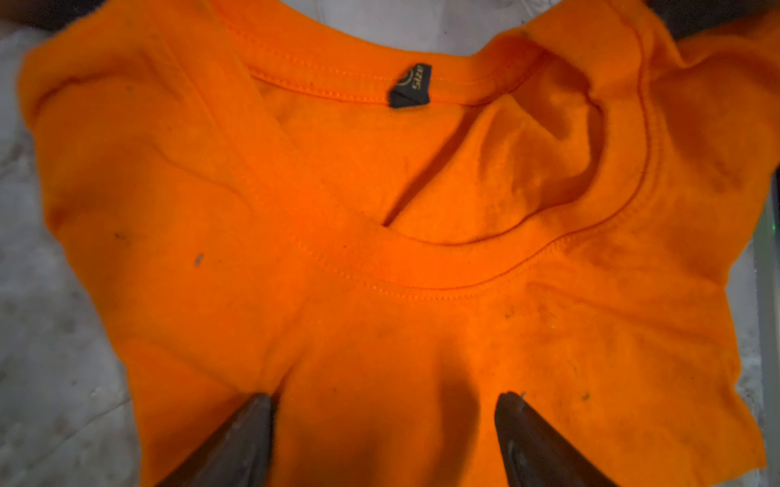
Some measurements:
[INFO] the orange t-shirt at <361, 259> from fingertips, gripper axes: Left 9 mm, up 41 mm, forward 24 mm
